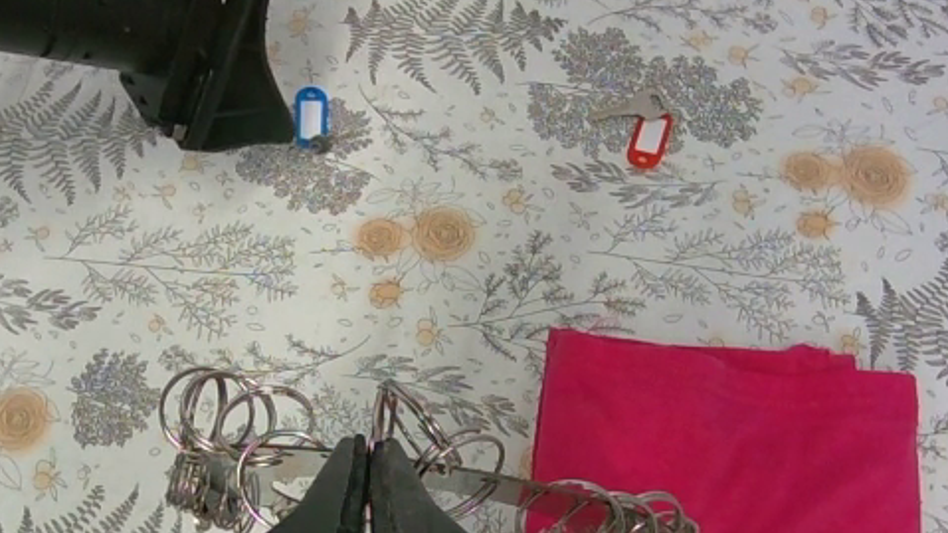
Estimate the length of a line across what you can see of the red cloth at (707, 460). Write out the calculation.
Actual size: about 20.6 cm
Edge pixels: (539, 418), (919, 514)
Size in pixels = sqrt((919 - 539)^2 + (514 - 418)^2) = 392 px
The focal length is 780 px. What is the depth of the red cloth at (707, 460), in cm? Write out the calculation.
Depth = focal length * actual size / size in pixels = 780 * 20.6 / 392 = 41.0 cm
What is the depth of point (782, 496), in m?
0.415
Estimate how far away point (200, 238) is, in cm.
50.7
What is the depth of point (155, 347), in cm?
48.4
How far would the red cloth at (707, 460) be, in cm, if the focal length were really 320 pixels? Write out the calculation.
Depth = focal length * actual size / size in pixels = 320 * 20.6 / 392 = 16.8 cm
